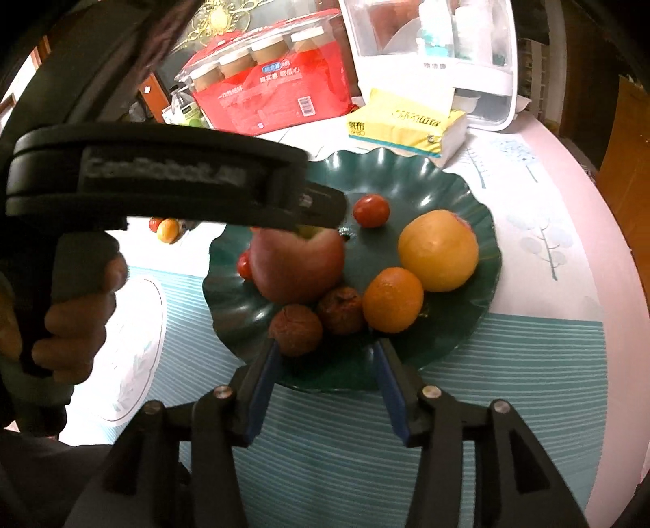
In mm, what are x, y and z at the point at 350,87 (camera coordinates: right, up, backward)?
(50, 393, -394)

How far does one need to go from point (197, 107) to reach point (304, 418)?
0.74 meters

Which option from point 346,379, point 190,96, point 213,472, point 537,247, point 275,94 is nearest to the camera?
point 213,472

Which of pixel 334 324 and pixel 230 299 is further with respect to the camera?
pixel 230 299

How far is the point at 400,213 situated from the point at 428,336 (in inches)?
4.59

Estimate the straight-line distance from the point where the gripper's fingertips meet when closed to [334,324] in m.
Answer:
0.02

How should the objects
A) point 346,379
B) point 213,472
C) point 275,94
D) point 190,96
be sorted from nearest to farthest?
point 213,472, point 346,379, point 275,94, point 190,96

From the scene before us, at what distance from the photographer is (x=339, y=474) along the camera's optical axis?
11.5 centimetres

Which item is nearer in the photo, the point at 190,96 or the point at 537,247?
the point at 537,247

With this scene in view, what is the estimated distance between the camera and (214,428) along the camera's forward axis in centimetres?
5.7

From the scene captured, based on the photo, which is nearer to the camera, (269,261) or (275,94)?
(269,261)

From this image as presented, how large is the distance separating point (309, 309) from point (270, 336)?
0.03 m

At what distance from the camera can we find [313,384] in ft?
0.42

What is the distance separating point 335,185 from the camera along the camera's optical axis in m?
0.25

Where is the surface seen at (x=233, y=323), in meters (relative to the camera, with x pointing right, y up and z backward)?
(-0.067, -0.032, -0.169)

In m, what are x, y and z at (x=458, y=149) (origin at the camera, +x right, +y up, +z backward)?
(0.169, 0.167, -0.253)

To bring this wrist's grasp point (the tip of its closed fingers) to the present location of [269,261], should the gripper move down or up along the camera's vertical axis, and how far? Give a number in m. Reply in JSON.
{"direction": "up", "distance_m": 0.047}

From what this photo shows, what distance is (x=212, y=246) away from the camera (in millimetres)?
208

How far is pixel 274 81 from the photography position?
1.032 ft

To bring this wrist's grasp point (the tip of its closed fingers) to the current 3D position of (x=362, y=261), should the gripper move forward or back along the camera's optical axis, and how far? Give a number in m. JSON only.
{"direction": "forward", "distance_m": 0.058}

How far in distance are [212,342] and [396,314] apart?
0.490 ft

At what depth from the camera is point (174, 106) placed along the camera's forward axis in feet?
1.52

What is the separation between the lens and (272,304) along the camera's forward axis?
0.19 m

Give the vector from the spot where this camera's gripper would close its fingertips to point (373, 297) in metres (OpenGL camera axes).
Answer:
(0.025, 0.027, -0.006)

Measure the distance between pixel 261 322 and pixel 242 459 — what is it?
10.2 cm

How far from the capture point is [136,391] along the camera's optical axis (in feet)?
0.58

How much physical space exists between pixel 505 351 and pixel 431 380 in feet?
0.18
